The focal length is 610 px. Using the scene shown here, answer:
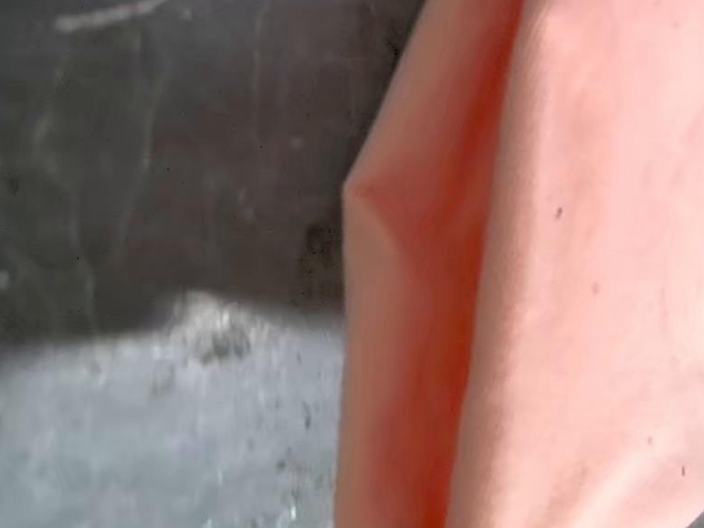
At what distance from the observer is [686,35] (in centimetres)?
10.6

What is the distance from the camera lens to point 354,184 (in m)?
0.102

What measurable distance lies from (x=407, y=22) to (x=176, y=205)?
0.044 meters

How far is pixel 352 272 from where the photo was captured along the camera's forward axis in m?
0.105

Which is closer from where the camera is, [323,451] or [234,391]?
[234,391]

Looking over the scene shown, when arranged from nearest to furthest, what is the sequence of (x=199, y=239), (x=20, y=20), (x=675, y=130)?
(x=20, y=20) < (x=199, y=239) < (x=675, y=130)

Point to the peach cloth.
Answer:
(603, 185)

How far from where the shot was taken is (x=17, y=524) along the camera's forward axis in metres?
0.101

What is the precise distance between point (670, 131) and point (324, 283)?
74 mm

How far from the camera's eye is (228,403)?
11.4 centimetres

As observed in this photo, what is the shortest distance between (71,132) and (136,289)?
0.075 feet

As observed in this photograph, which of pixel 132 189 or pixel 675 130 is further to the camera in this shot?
pixel 675 130

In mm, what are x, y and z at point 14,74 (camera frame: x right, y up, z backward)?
(-37, 20, -75)

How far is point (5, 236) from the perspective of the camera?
82mm

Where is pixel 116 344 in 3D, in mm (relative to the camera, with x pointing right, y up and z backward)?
(-34, -11, -97)

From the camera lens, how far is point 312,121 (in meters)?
0.098

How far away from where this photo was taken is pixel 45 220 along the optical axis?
0.084m
